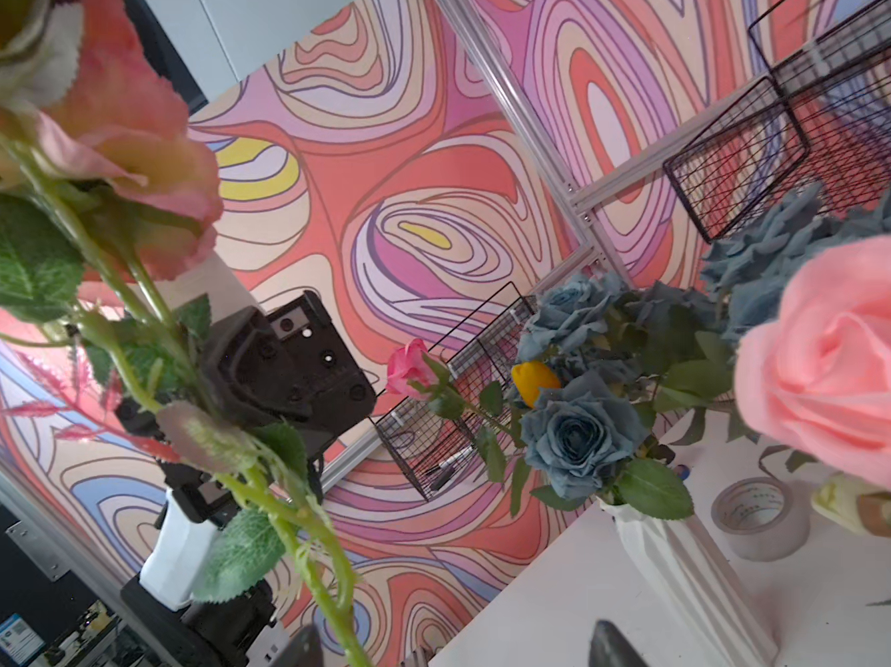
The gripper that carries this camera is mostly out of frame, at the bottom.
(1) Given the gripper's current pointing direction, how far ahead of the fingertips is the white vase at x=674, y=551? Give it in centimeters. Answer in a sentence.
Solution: To be level with the white vase at x=674, y=551, the gripper must still advance 26.8 cm.
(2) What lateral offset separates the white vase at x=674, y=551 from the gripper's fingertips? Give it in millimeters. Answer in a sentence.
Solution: To line the gripper up with the white vase at x=674, y=551, it needs to move 210 mm right.
